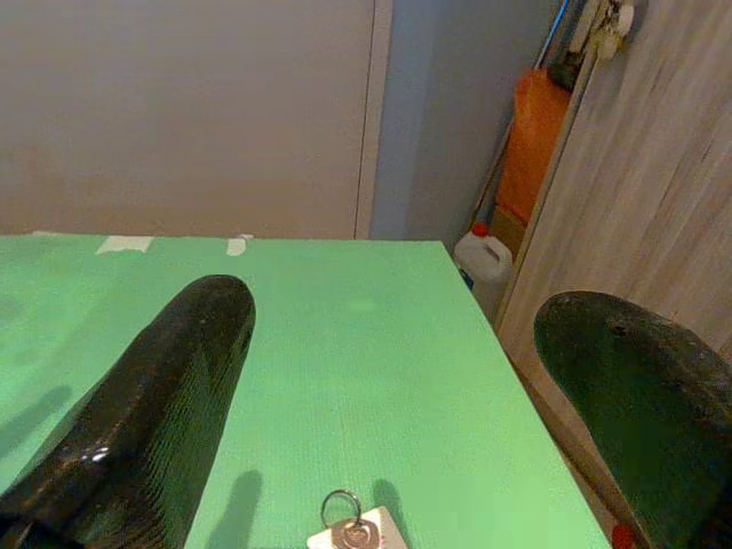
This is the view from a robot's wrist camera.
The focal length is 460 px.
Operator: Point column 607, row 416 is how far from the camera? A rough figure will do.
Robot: 82 millimetres
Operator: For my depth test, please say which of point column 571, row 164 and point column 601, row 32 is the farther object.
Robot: point column 571, row 164
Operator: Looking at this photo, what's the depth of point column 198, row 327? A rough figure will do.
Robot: 77 millimetres
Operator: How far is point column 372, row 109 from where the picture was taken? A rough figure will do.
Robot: 915 millimetres
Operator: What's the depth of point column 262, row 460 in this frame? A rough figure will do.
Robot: 286 millimetres
